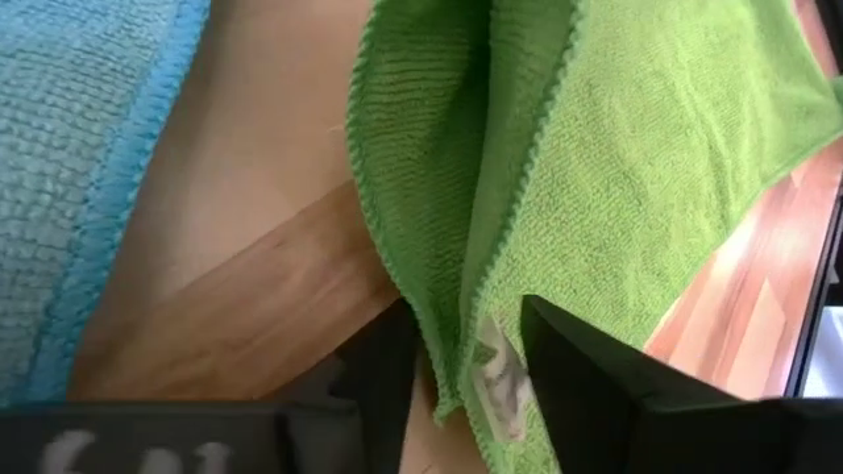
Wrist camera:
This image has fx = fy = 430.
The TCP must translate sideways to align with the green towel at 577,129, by 2 inches to the right.
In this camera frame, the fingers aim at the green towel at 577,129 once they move up.
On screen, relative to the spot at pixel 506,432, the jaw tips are higher.
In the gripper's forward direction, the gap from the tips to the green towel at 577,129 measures 3 inches.
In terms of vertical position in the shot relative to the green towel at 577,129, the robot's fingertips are further down.
